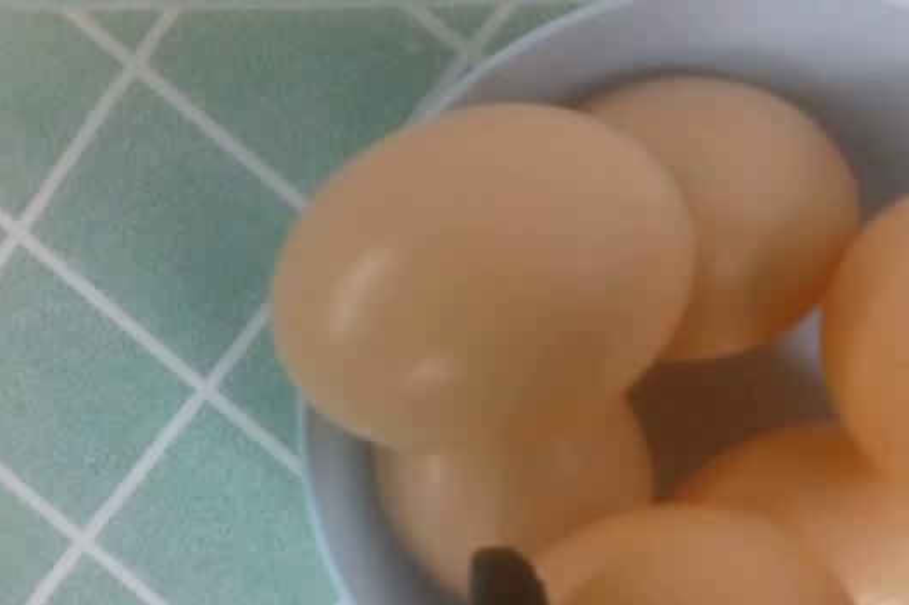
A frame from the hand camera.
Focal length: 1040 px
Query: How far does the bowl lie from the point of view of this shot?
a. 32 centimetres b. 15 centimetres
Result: b. 15 centimetres
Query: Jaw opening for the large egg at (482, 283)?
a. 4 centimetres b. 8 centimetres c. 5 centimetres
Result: c. 5 centimetres
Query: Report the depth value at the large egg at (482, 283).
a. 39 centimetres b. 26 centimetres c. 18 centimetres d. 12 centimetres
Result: d. 12 centimetres
